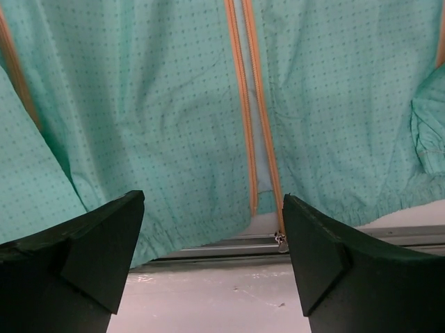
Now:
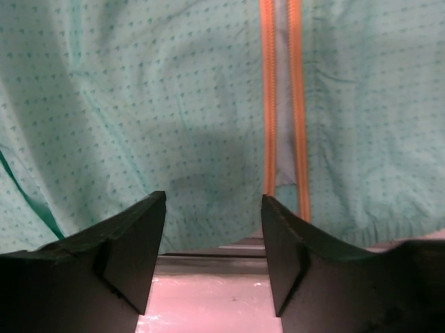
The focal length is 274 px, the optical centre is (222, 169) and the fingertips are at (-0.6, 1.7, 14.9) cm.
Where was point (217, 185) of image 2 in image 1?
[217, 193]
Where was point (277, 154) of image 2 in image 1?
[256, 169]
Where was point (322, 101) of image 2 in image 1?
[281, 131]
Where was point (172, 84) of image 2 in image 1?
[183, 127]
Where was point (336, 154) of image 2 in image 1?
[295, 165]
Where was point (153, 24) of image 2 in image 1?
[170, 90]
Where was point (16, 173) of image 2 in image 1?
[81, 192]
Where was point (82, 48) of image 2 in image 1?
[126, 108]
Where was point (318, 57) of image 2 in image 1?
[275, 105]
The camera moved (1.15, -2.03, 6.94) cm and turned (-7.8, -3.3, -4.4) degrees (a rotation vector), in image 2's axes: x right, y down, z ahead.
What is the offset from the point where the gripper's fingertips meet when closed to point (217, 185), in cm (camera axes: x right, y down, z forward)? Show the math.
Match in image 1: (217, 193)
Lens distortion: small
Corrected for the turn = (217, 193) rotated by (7.8, 3.3, 4.4) degrees = (232, 156)
Disparity in y = 156 - 185 = -29 px
Pixels from centre = 156 - 169 = -13 px
Depth = (focal length * move down - pixels from centre * move ahead) / disparity = (274 * (-2.03) - (-13) * 6.94) / (-29) = (-556.22 - (-90.22)) / (-29) = -466 / (-29) = 16.1 cm
Right of the camera = (x - centre x) * depth / focal length = (217 - 222) * 16.1 / 274 = -0.3 cm
Down from the camera = (y - centre y) * depth / focal length = (185 - 169) * 16.1 / 274 = 0.9 cm
Offset = (right, down, depth) - fingertips = (-0.3, 0.9, 16.1) - (-0.6, 1.7, 14.9) = (0.3, -0.8, 1.2) cm
If I closed now, would that point be between the fingertips? maybe
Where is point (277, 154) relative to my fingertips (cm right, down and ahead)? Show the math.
Match in image 1: (256, 169)
Lens distortion: small
Corrected for the turn = (256, 169) rotated by (7.8, 3.3, 4.4) degrees = (274, 135)
Disparity in y = 135 - 154 = -19 px
Pixels from centre = 135 - 169 = -34 px
Depth = (focal length * move down - pixels from centre * move ahead) / disparity = (274 * (-2.03) - (-34) * 6.94) / (-19) = (-556.22 - (-235.96)) / (-19) = -320.26 / (-19) = 16.9 cm
Right of the camera = (x - centre x) * depth / focal length = (277 - 222) * 16.9 / 274 = 3.4 cm
Down from the camera = (y - centre y) * depth / focal length = (154 - 169) * 16.9 / 274 = -0.9 cm
Offset = (right, down, depth) - fingertips = (3.4, -0.9, 16.9) - (-0.6, 1.7, 14.9) = (4.0, -2.6, 2.0) cm
If I closed now, would that point be between the fingertips? no
